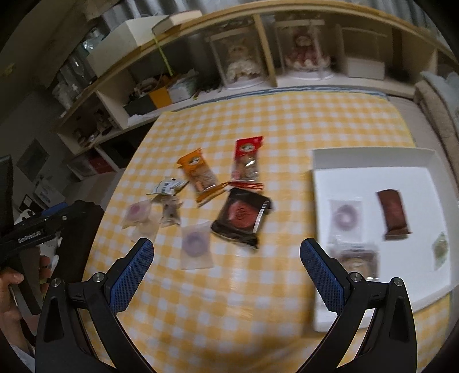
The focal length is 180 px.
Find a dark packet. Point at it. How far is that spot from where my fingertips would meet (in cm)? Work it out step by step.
Where the fingertips would meet: pixel (227, 236), depth ≈ 12.9 cm
Dark packet: pixel (238, 223), depth ≈ 25.3 cm
Forward = object depth − fingertip depth = 25.3 − 12.9 = 12.4 cm
Right of the fingertips ≈ 1.7 cm
Down from the fingertips ≈ 1.5 cm
Straight-line distance = √(forward² + right² + down²) = √(12.4² + 1.7² + 1.5²) = 12.6 cm
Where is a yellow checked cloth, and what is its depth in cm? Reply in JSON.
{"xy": [243, 314], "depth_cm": 19.8}
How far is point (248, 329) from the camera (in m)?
0.182
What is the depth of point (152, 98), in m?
0.629
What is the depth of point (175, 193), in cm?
34.5
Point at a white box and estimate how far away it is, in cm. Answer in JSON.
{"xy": [344, 172], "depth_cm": 26.4}
